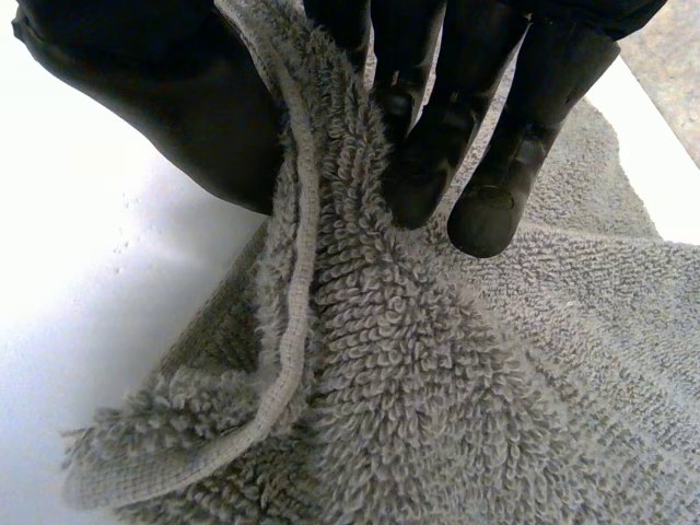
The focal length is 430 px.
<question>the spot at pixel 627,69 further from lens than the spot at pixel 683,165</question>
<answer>yes</answer>
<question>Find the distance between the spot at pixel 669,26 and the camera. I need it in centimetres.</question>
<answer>approximately 59 centimetres</answer>
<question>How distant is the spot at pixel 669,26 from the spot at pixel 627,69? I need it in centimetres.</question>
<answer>approximately 7 centimetres</answer>
